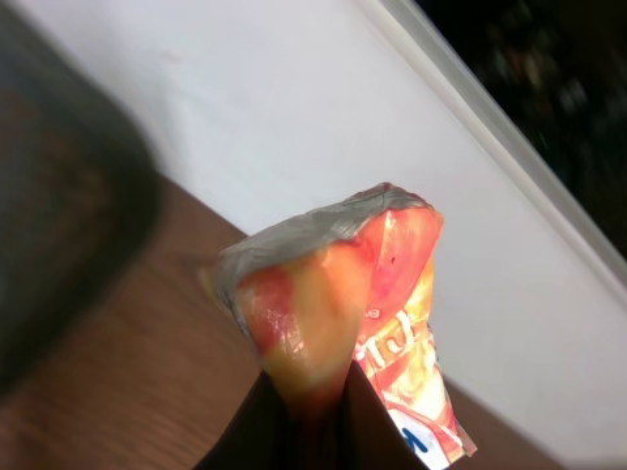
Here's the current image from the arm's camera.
The orange packet seen at (333, 294): more than 2 inches from the lens or not? Yes.
How far into the scene is the spot at (370, 105), counting from the camera? Measure in inches. That's 17.9 inches.
Estimate the camera's range to the spot at (89, 132). Measure in inches. I'd say 21.5 inches.
How far do you reckon the spot at (137, 171) is from the spot at (131, 56)? Measure in inches. It comes to 6.1 inches.
camera distance: the spot at (131, 56) less than the spot at (261, 252)? No.
is the camera less than 11 inches away from the spot at (137, 171) No.
